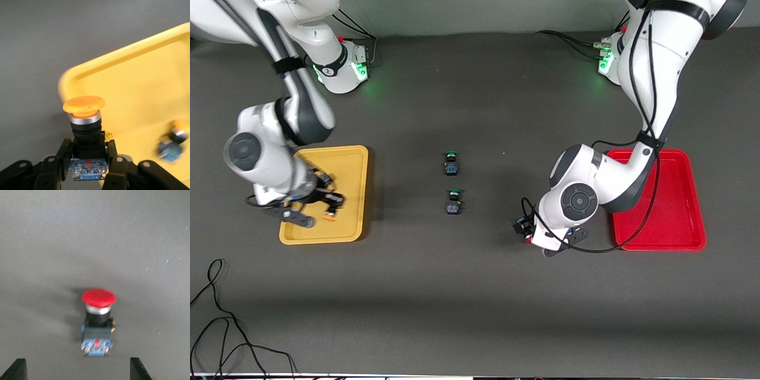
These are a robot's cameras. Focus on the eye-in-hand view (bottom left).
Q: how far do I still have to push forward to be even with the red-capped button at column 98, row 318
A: The axial distance from the jaws to the red-capped button at column 98, row 318 is 47 millimeters.
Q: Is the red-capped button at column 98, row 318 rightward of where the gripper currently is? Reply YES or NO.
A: YES
